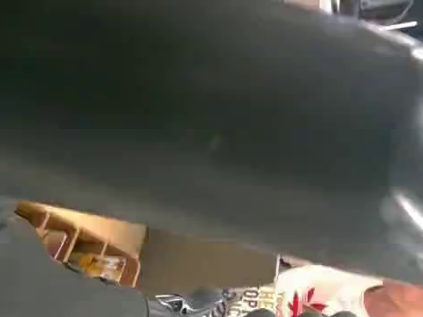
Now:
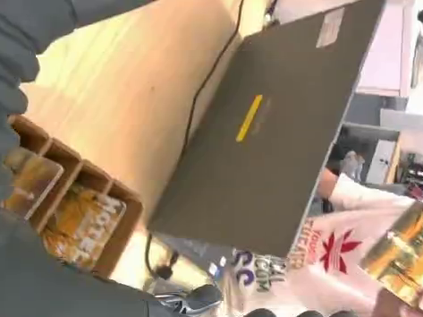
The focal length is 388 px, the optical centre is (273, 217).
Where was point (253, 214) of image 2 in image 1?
[234, 254]
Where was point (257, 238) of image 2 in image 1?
[243, 273]
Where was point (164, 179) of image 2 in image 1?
[138, 247]
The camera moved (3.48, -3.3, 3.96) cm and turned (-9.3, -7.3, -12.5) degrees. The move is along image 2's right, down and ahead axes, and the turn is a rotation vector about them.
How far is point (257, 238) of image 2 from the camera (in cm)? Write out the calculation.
In image 1: (243, 273)
Lens distortion: small
With the camera's turn undone = (243, 273) rotated by (9.3, 7.3, 12.5) degrees = (288, 208)
Shift in x = 288 - 257 = 31 px
Pixels from centre = 288 - 273 = 15 px
Depth = (focal length * move right - pixels from centre * move ahead) / shift = (388 * 3.48 - 15 * 3.96) / 31 = (1350.24 - 59.4) / 31 = 1290.84 / 31 = 41.6 cm
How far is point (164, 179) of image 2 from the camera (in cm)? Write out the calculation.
In image 1: (138, 247)
Lens distortion: small
With the camera's turn undone = (138, 247) rotated by (9.3, 7.3, 12.5) degrees = (194, 161)
Shift in x = 194 - 164 = 30 px
Pixels from centre = 194 - 273 = -79 px
Depth = (focal length * move right - pixels from centre * move ahead) / shift = (388 * 3.48 - (-79) * 3.96) / 30 = (1350.24 - (-312.84)) / 30 = 1663.08 / 30 = 55.4 cm
